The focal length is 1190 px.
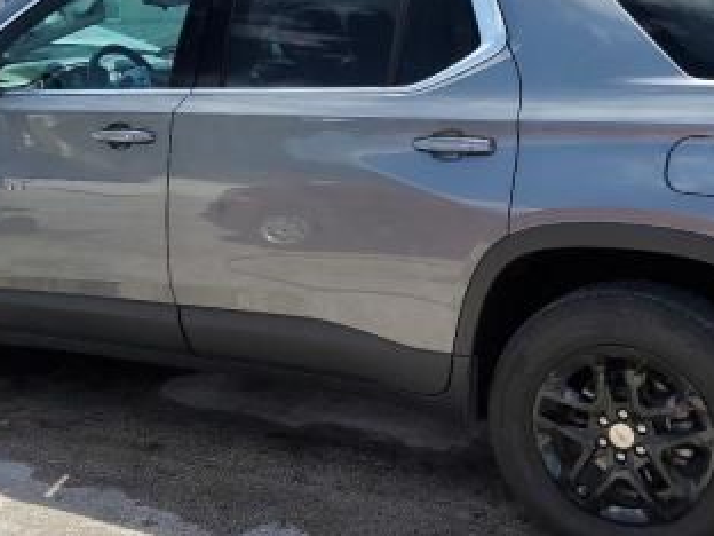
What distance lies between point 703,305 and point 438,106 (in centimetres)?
94

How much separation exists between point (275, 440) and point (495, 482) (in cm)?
87

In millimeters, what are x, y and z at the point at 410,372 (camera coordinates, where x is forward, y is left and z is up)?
(3618, -165, -318)

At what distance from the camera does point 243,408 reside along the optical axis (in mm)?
4783

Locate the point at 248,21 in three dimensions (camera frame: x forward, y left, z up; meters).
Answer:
(3.89, 0.35, 0.80)

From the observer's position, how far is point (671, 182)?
306 centimetres

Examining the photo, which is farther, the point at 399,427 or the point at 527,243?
the point at 399,427

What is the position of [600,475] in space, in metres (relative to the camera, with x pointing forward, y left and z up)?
(3.37, -0.70, -0.59)

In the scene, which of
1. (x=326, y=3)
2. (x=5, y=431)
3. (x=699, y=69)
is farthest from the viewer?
(x=5, y=431)

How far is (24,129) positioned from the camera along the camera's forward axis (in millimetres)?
4212

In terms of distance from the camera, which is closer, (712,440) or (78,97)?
(712,440)

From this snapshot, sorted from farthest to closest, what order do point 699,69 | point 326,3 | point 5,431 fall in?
point 5,431
point 326,3
point 699,69

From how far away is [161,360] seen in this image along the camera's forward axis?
4207 millimetres

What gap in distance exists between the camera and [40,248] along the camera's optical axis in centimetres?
426

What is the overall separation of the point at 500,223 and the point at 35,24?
6.49 feet

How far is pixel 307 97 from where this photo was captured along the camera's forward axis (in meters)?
3.67

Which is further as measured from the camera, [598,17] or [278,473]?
[278,473]

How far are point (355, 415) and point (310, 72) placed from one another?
1552mm

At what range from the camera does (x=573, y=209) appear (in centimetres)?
319

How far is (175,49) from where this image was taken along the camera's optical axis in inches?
158

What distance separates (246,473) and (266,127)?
123 centimetres

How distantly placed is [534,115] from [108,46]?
1724mm

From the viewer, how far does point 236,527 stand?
12.1ft
